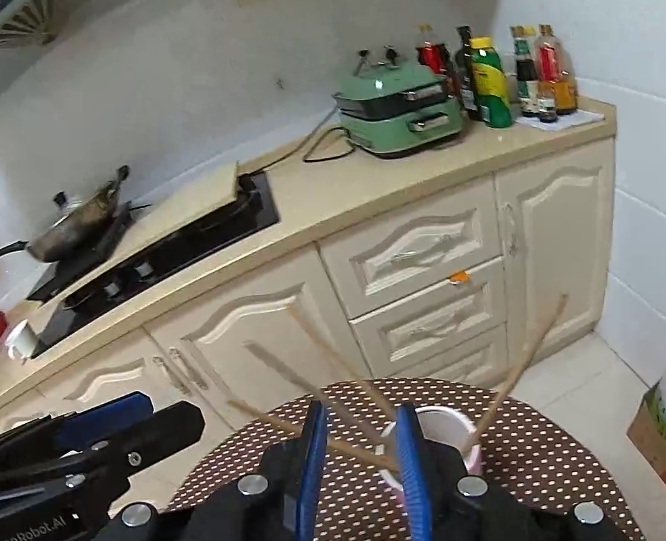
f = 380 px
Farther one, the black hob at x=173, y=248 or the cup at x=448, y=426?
the black hob

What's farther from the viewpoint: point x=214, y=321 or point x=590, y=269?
point x=590, y=269

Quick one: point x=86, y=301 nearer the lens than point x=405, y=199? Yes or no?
no

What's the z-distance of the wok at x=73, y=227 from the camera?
77.7 centimeters

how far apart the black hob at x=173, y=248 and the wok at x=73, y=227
27.8 centimeters

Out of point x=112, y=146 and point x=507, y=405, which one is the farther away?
point x=112, y=146

